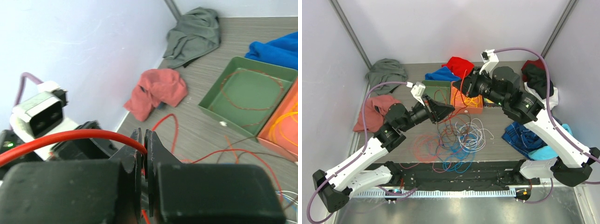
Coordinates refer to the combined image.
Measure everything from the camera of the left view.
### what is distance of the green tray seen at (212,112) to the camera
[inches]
20.3 inches.

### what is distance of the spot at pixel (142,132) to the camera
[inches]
28.6 inches.

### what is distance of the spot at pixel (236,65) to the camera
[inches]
23.0 inches.

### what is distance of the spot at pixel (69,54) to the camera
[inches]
25.6 inches.

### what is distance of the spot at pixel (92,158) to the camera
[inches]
8.6 inches.

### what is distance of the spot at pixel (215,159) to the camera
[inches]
20.6 inches.

